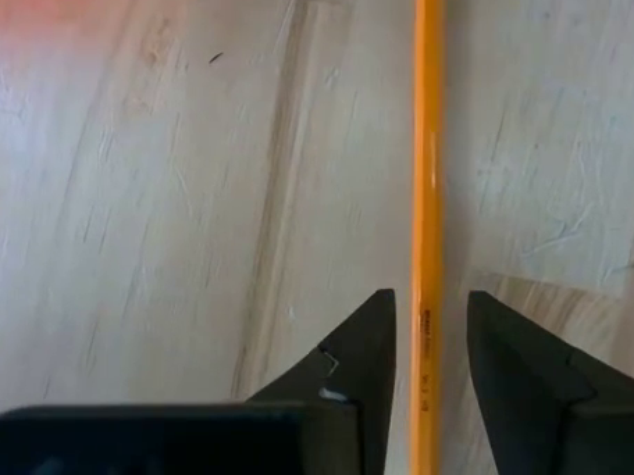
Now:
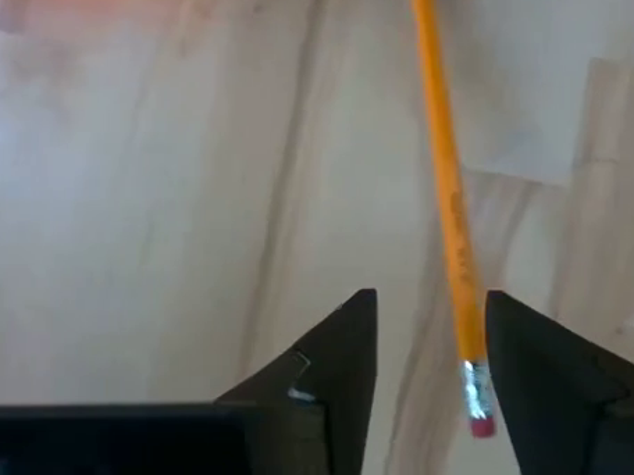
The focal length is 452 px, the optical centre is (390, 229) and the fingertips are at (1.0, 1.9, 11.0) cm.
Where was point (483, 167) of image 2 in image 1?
[509, 271]
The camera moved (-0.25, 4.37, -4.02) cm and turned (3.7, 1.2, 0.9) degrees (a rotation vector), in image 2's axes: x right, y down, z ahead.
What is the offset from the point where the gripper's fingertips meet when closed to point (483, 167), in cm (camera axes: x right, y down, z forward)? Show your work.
Match in image 1: (509, 271)
Lens distortion: small
Without the rotation = (509, 271) rotated by (-3.7, -1.2, -0.9) degrees = (501, 299)
Parallax in y = 299 − 167 = 132 px
Pixels from centre = 299 − 229 = 70 px
Depth = (focal length × move down − pixels from centre × move ahead) ÷ parallax = (452 × 4.37 − 70 × (-4.02)) ÷ 132 = (1975.24 − (-281.4)) ÷ 132 = 2256.64 ÷ 132 = 17.1 cm
Right of the camera = (x − centre x) × depth ÷ focal length = (483 − 390) × 17.1 ÷ 452 = 3.5 cm
Down from the camera = (y − centre y) × depth ÷ focal length = (167 − 229) × 17.1 ÷ 452 = -2.3 cm
From the fingertips = (right, down, depth) − fingertips = (3.5, -2.3, 17.1) − (1.0, 1.9, 11.0) = (2.5, -4.2, 6.1) cm
Would the fingertips close on that exact spot? no
